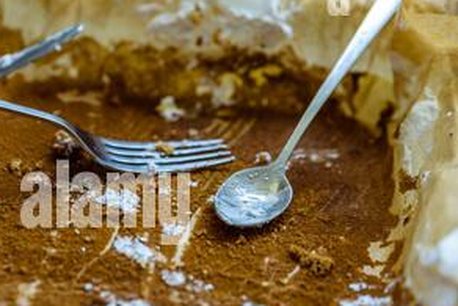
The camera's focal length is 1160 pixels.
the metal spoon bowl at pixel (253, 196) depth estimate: 44.9 centimeters
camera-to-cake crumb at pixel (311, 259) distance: 42.5 centimeters
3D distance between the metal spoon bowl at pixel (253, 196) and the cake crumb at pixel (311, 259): 3.8 centimeters
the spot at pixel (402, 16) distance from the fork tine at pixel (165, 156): 11.2 centimeters
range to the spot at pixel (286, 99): 50.2 centimeters
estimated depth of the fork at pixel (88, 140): 45.9 centimeters
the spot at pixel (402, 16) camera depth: 47.4 centimeters
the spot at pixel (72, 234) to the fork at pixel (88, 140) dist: 4.5 centimeters
